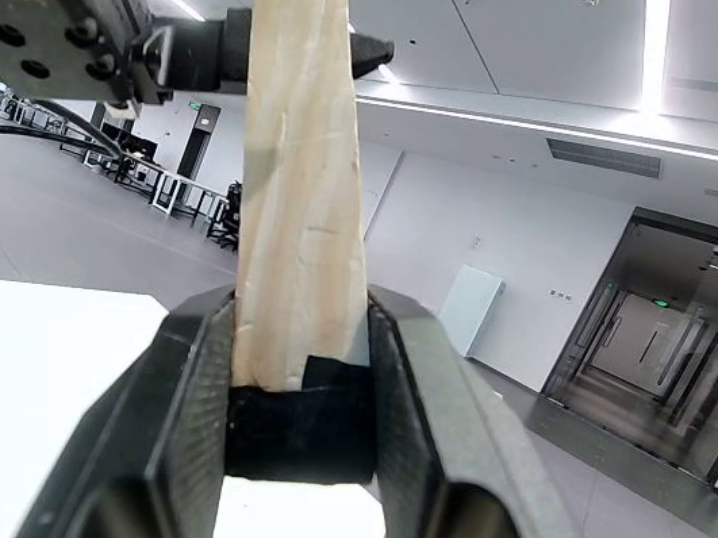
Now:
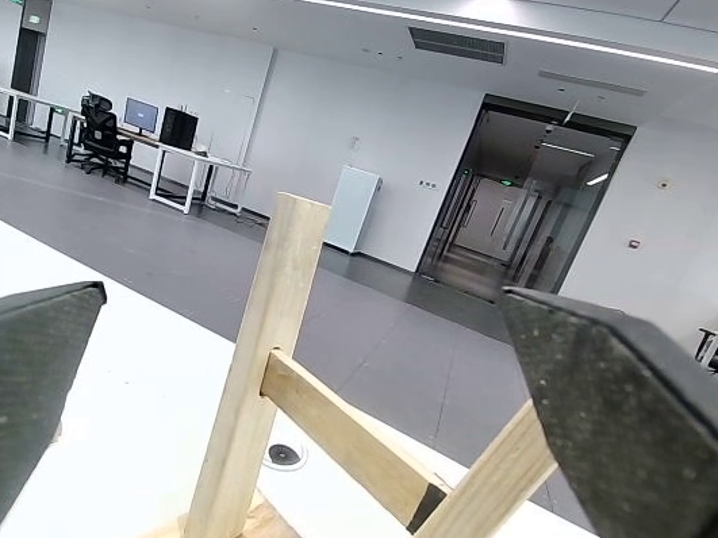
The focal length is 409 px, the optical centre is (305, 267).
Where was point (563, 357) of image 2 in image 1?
on the gripper
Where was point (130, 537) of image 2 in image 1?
out of view
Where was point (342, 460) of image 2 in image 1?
out of view
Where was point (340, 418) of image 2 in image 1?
out of view
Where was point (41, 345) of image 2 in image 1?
on the gripper
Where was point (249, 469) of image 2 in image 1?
out of view
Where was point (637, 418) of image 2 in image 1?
on the gripper
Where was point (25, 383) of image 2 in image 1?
on the gripper
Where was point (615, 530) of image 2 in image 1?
on the gripper
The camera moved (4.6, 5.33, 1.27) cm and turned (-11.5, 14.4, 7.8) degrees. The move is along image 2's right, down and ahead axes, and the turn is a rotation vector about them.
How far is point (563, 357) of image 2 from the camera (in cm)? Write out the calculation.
Same point in image 1: it moves with the camera, so can't triangulate
Depth by eye: about 7.0 cm
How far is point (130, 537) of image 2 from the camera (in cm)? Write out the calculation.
Same point in image 1: out of view, so can't triangulate
Depth by eye: about 25.5 cm
